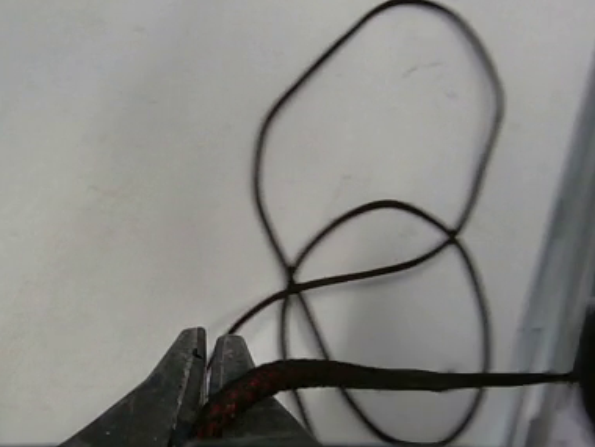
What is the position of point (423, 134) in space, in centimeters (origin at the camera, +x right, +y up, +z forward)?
(8.9, 6.3, 45.9)

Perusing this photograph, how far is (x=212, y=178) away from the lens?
0.375 meters

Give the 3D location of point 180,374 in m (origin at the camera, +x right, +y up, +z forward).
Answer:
(-0.021, -0.027, 0.109)

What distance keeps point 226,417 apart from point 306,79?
36.1 centimetres

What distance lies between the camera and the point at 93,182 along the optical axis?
1.119 ft

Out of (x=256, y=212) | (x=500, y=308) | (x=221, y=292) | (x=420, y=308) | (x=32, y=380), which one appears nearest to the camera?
(x=32, y=380)

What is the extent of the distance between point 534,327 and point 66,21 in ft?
1.230

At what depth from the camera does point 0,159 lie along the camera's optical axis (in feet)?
1.055

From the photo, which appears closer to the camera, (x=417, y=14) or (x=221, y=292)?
(x=221, y=292)

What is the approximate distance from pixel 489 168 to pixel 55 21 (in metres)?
0.318

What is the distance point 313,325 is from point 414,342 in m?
0.074

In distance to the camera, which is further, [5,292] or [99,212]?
[99,212]

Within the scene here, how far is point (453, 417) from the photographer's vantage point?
40.3 centimetres

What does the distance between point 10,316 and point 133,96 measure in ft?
0.486

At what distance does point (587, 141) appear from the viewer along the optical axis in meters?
0.532

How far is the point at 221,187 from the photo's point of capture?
376 millimetres

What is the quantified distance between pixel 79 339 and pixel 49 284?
0.109 feet

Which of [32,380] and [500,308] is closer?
[32,380]

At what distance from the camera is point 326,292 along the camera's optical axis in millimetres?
387

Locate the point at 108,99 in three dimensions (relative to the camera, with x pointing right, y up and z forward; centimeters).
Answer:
(-11.1, 7.3, 35.9)

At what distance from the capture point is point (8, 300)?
303 mm

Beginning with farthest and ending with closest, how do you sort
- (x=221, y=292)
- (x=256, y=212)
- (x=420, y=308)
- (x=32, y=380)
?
1. (x=420, y=308)
2. (x=256, y=212)
3. (x=221, y=292)
4. (x=32, y=380)

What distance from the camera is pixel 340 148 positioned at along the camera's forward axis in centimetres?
42.3
